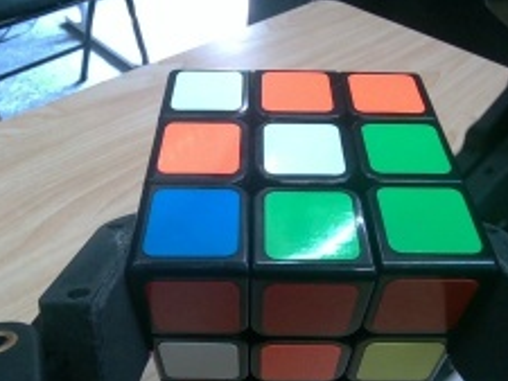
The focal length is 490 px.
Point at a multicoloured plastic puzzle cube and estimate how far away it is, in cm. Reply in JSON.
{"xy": [312, 264], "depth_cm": 6.5}
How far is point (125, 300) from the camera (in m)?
0.069
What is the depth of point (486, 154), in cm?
15.2
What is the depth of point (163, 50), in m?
1.758
